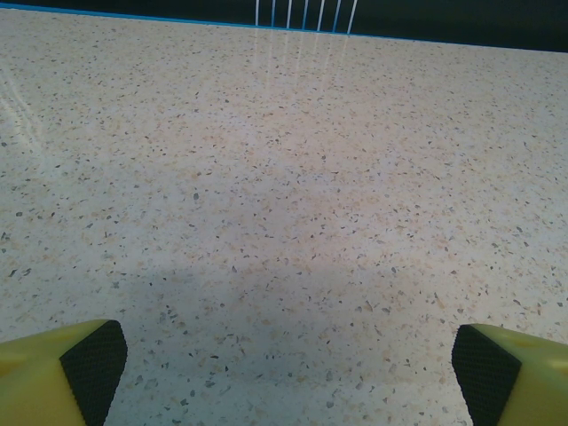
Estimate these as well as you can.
[request] Could you estimate how far the point at (393, 12) is from the camera?
[reply] 15.9 in.
[request] Could you estimate how far the point at (273, 34) is from the camera?
[reply] 14.6 in.
[request] Could you estimate how far the point at (426, 193) is from the camera?
[reply] 9.4 in.
[request] Could you estimate how far the point at (500, 33) is from the camera?
[reply] 16.9 in.
[request] Could you estimate how far the point at (135, 175) is from the camera?
[reply] 8.8 in.
[request] Could you estimate how far the point at (169, 69) is from the camera?
[reply] 12.1 in.
[request] From the camera, how far is the point at (522, 191)?
[reply] 9.8 in.
[request] The point at (426, 193) and the point at (500, 33): distance?
[reply] 13.1 in.
